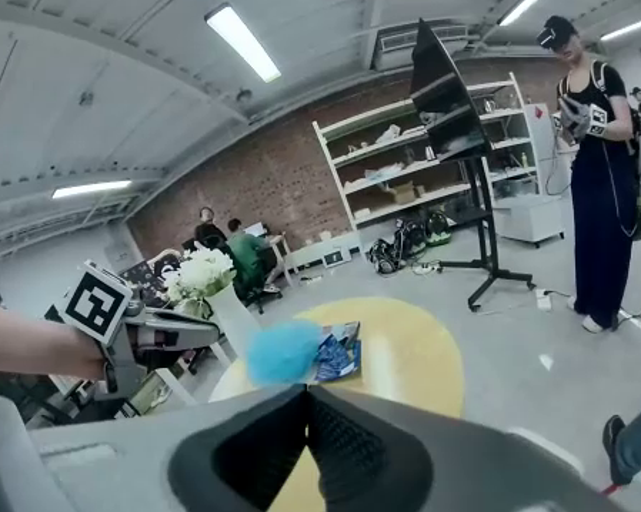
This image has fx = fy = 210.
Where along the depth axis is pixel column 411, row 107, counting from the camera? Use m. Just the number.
2.622

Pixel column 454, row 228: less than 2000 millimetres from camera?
No.

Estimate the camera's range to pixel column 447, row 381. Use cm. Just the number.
30.0

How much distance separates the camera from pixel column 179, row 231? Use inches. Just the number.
152.1

